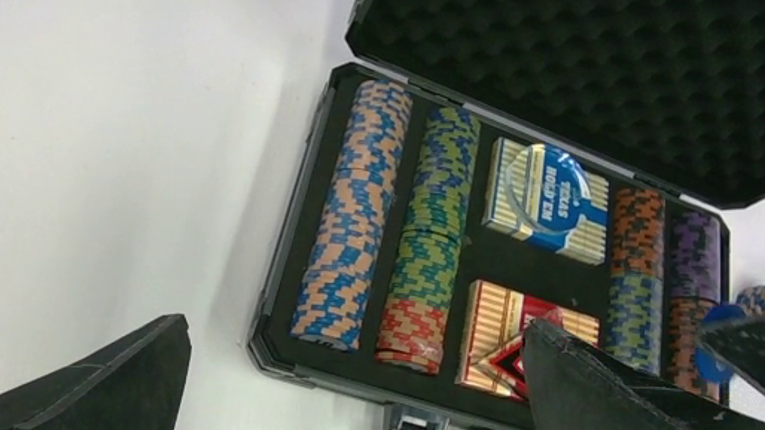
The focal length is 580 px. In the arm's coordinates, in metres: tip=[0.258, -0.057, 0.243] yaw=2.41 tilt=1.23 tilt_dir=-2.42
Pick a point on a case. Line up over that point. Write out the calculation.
Case: pixel (636, 36)
Where the gripper would land: (235, 409)
Gap right in the picture ≈ 0.211 m
Gap up in the picture ≈ 0.218 m
Picture right, in the arm's axes = (cos(yaw), sin(yaw)) = (cos(2.41), sin(2.41)) = (-0.744, 0.668)
Picture up, in the arm's axes = (-sin(yaw), cos(yaw)) = (-0.668, -0.744)
Move = gap right × picture right + gap up × picture up = 0.211 × (-0.744, 0.668) + 0.218 × (-0.668, -0.744) = (-0.303, -0.021) m
Target = tip + move = (0.258, -0.057) + (-0.303, -0.021) = (-0.045, -0.078) m
Distance to move = √((-0.303)² + (-0.021)²) = 0.304 m
Lined up to begin with (within 0.02 m)? 0.304 ≥ 0.02, so no
